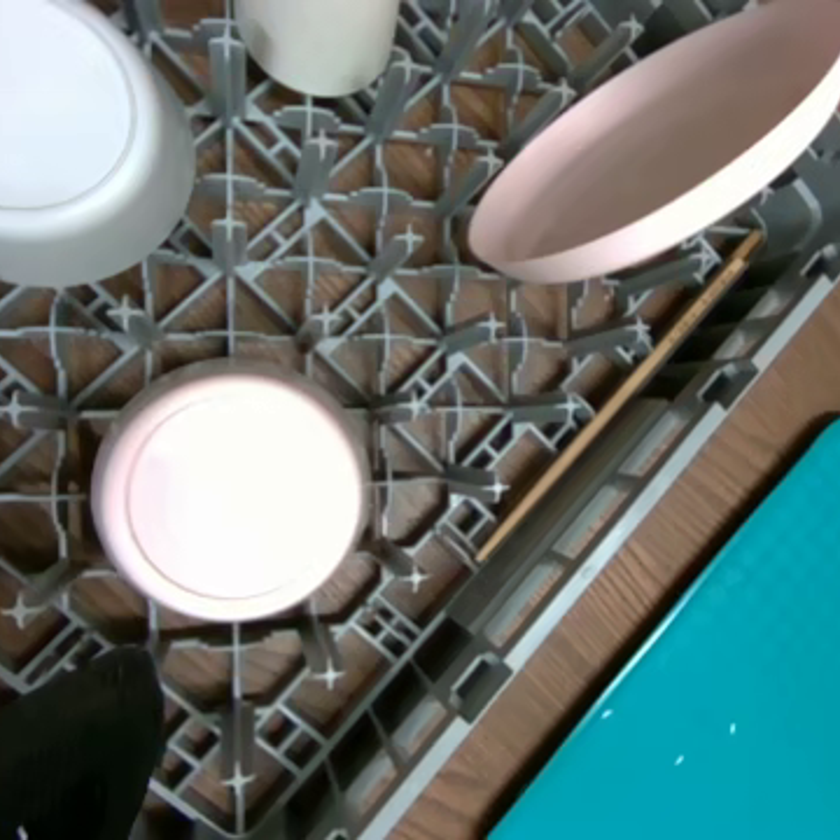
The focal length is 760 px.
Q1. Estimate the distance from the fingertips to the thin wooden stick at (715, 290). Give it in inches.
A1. 15.5

